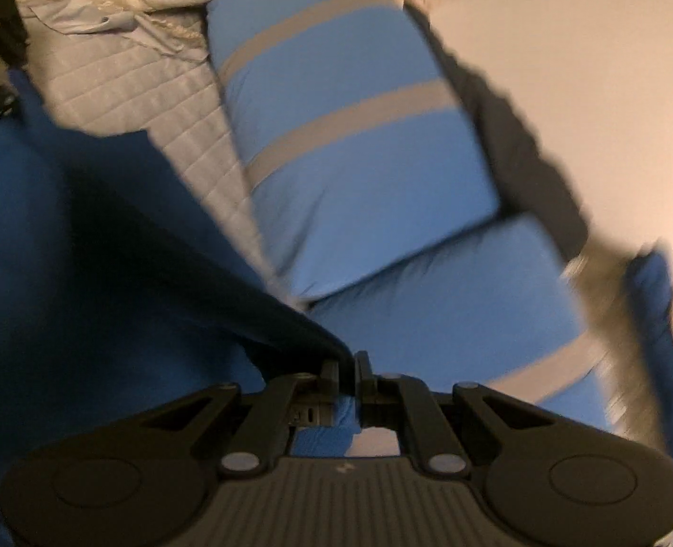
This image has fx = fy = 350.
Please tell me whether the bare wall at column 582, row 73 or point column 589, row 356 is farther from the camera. The bare wall at column 582, row 73.
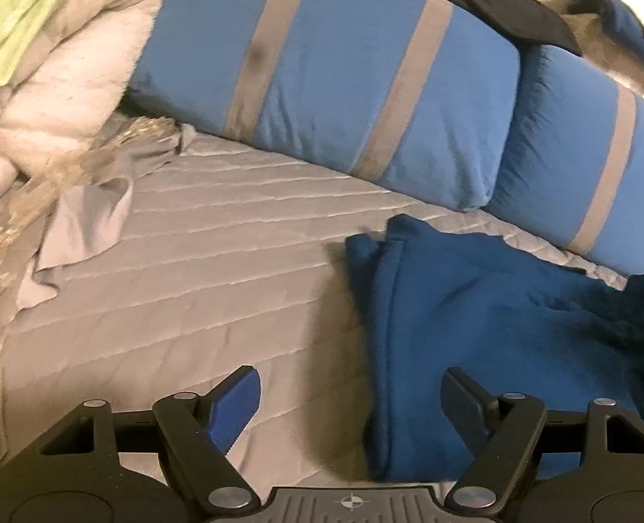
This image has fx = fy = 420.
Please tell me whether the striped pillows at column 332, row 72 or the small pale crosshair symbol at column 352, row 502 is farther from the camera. The striped pillows.
